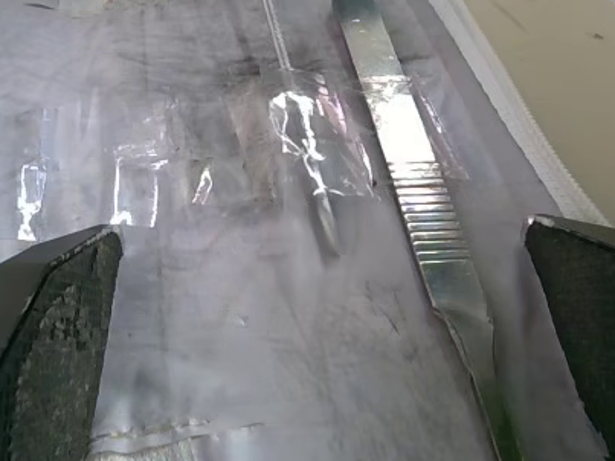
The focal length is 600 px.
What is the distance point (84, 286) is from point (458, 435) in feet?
0.183

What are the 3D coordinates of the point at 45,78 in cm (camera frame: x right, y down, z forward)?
(-5.5, -3.2, 12.2)

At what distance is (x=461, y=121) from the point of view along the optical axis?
0.124 meters

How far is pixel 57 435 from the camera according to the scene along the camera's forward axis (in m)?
0.072

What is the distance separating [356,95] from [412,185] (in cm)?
2.6

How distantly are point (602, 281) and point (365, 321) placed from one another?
0.034m

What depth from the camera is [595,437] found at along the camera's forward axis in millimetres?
88

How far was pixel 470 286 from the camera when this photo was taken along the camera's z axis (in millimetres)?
102

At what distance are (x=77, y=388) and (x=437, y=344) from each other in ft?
0.172

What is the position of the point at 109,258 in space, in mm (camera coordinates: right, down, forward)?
(-31, 4, 92)

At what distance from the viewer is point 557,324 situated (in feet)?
0.311

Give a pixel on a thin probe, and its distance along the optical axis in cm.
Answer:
(269, 5), 14.2 cm

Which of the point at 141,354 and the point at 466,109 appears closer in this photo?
the point at 141,354

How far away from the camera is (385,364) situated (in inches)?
3.65

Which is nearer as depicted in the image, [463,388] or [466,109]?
[463,388]

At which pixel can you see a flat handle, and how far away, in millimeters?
[421,228], 108 millimeters

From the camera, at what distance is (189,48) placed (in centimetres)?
13.2

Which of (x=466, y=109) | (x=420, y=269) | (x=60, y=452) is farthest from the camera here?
(x=466, y=109)

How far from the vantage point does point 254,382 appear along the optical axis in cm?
8.8
